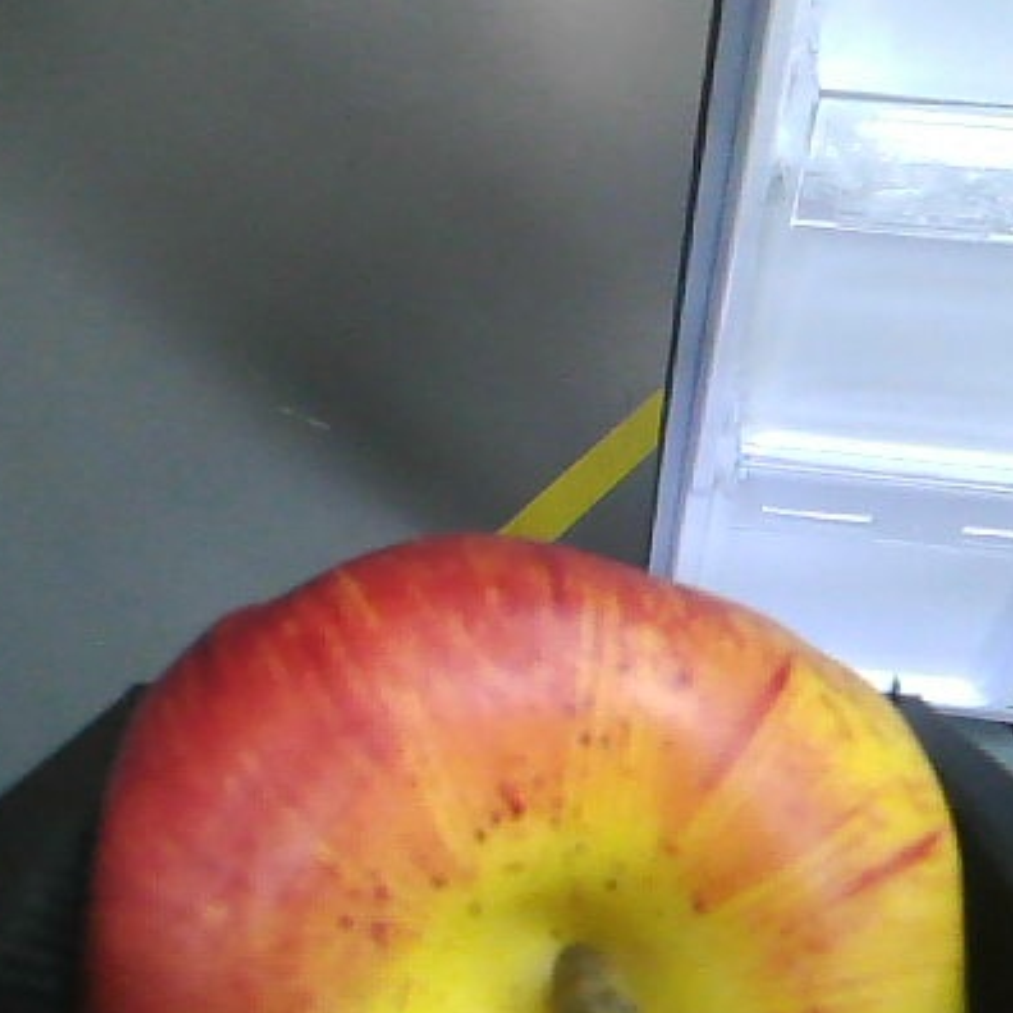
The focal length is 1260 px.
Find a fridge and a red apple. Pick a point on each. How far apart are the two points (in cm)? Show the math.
Fridge: pixel (1009, 408), depth ≈ 86.6 cm
Red apple: pixel (492, 824), depth ≈ 8.9 cm
Offset across the image ≈ 33.3 cm
Depth offset = 86.6 − 8.9 = 77.7 cm
Distance = √(offset across the image² + depth offset²) = √(33.3² + 77.7²) = 84.5 cm
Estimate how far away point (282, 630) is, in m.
0.095
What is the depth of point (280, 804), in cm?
8.7
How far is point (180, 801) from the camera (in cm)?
8.8
